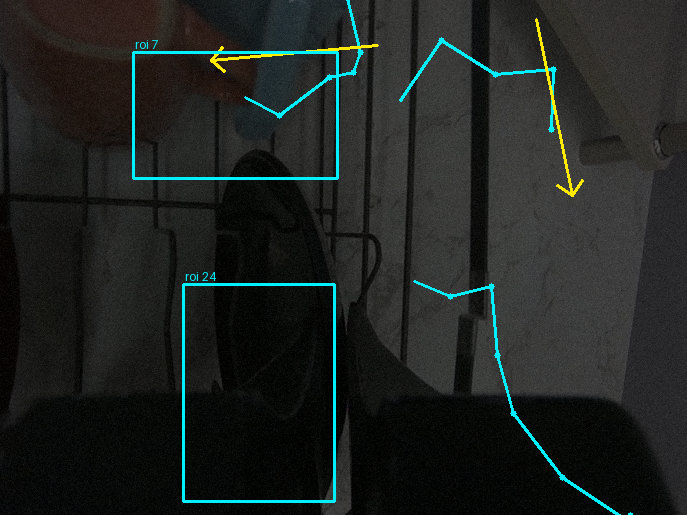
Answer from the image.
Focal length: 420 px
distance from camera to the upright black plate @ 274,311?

7.3 inches.

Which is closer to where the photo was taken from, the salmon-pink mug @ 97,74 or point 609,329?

The salmon-pink mug @ 97,74.

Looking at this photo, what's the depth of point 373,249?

11.7 inches.

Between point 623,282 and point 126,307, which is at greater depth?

Point 623,282.

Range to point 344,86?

10.9 inches.

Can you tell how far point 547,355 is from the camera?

15.5 inches.

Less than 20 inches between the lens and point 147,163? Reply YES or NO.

YES.

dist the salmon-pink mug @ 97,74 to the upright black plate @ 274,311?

4.3 inches.

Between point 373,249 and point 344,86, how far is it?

4.4 inches.

